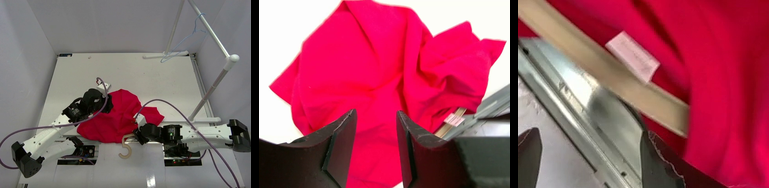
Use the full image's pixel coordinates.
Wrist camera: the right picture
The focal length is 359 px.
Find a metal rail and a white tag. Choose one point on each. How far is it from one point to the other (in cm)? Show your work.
Metal rail: pixel (587, 122), depth ≈ 21.2 cm
White tag: pixel (632, 55), depth ≈ 18.1 cm
Offset across the image ≈ 4.4 cm
Depth offset = 21.2 − 18.1 = 3.1 cm
Straight-line distance = √(offset across the image² + depth offset²) = √(4.4² + 3.1²) = 5.4 cm
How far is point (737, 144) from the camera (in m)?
0.172
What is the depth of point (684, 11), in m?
0.184
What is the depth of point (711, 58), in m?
0.183
